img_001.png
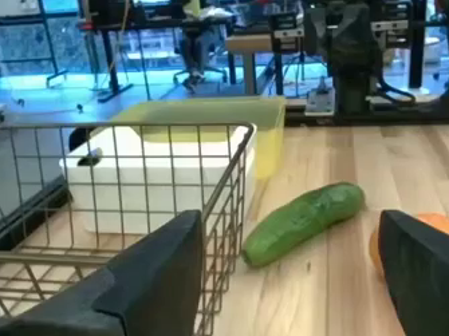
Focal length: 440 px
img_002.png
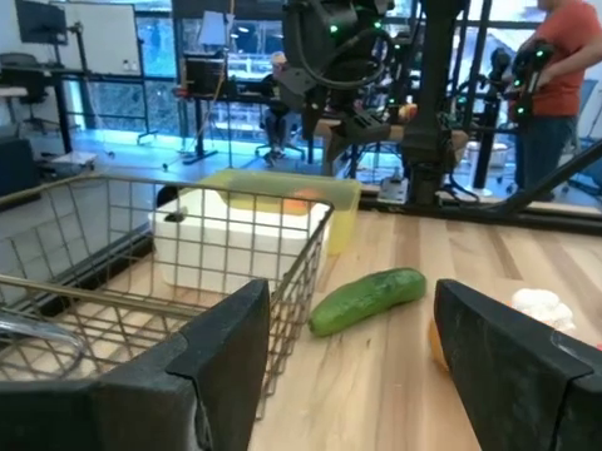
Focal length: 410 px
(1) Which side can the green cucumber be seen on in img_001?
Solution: right
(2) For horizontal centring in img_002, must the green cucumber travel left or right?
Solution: left
